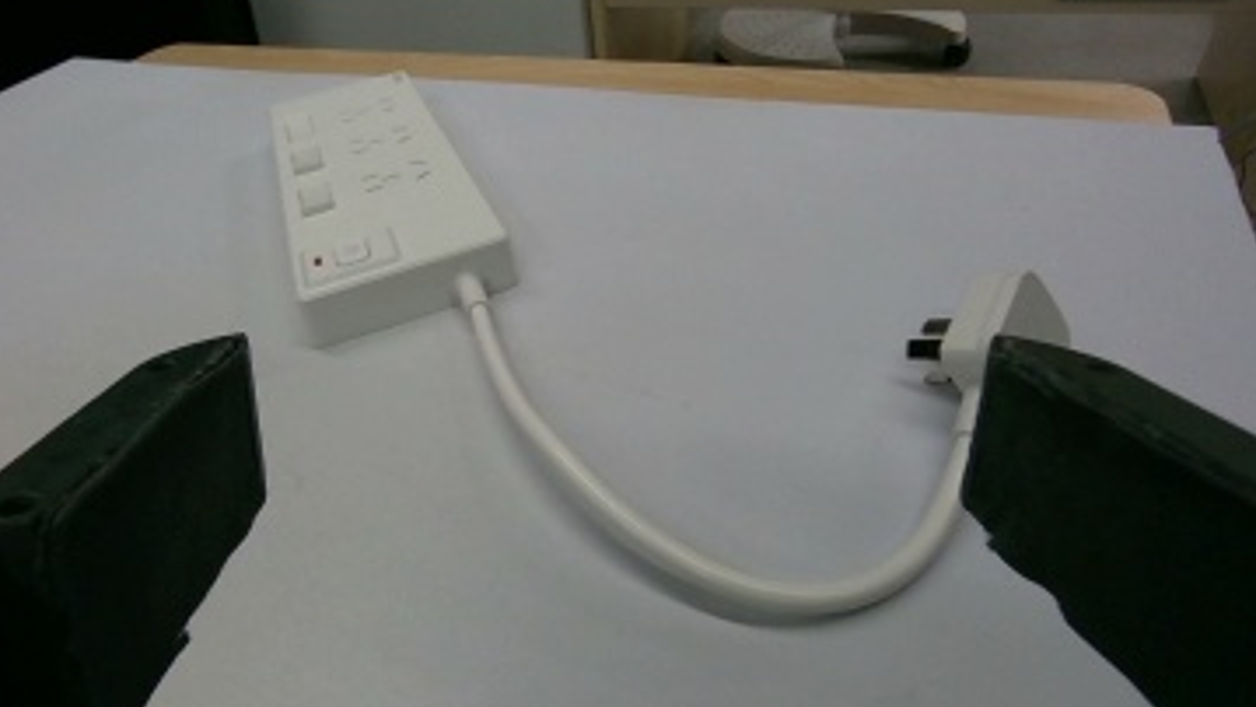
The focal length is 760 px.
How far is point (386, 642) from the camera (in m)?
0.20
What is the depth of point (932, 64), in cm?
183.4
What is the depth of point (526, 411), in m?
0.24
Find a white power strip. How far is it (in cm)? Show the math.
Pixel: (397, 229)
Edges: (287, 230), (467, 174)
Size in the image = sqrt((467 - 287)^2 + (230 - 174)^2) = 189 px
Actual size: about 8.3 cm
Distance = focal length * actual size / size in the image = 760 * 8.3 / 189 = 33.4 cm
